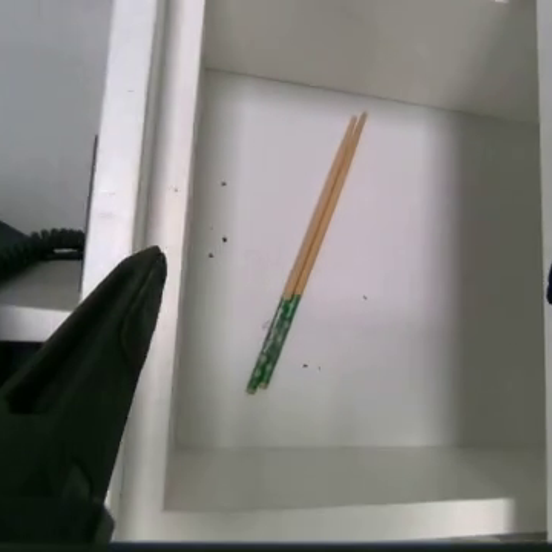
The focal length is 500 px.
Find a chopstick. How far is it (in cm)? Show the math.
Pixel: (269, 358)
Endpoints: (255, 392), (359, 117)
Size in pixels = √((359 - 255)² + (392 - 117)²) = 294 px
Physical size ≈ 23.7 cm
Depth = focal length · physical size / size in pixels = 500 · 23.7 / 294 = 40.3 cm
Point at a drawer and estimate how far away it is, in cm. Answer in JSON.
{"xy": [384, 450], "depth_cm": 37.9}
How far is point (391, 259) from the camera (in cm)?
40.9
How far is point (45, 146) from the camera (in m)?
0.670
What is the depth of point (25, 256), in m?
0.462
